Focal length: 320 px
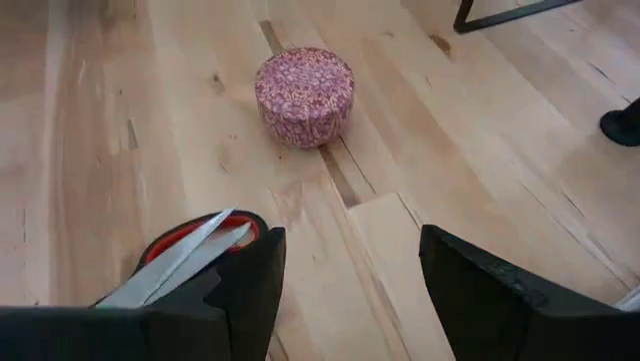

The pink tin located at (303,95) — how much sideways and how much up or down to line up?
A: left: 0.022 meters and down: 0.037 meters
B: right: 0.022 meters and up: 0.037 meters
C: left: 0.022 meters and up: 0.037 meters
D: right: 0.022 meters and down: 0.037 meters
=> C
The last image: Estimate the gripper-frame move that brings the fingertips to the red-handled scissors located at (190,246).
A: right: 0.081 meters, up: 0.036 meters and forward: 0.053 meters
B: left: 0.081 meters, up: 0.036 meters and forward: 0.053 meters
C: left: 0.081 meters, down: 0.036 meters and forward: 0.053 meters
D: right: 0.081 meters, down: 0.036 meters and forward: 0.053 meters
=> C
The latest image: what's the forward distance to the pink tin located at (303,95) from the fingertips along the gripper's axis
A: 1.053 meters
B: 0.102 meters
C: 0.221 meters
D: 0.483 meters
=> B
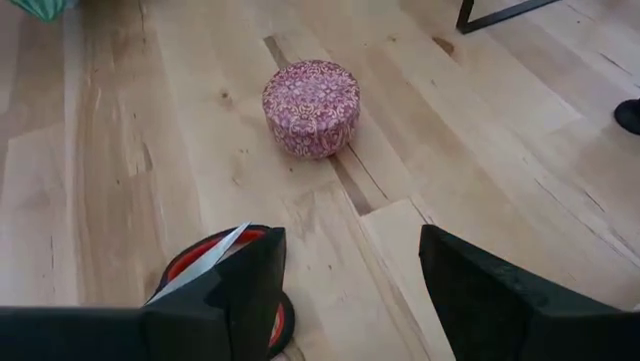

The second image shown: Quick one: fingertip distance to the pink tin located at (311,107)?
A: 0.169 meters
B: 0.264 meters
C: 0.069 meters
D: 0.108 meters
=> D
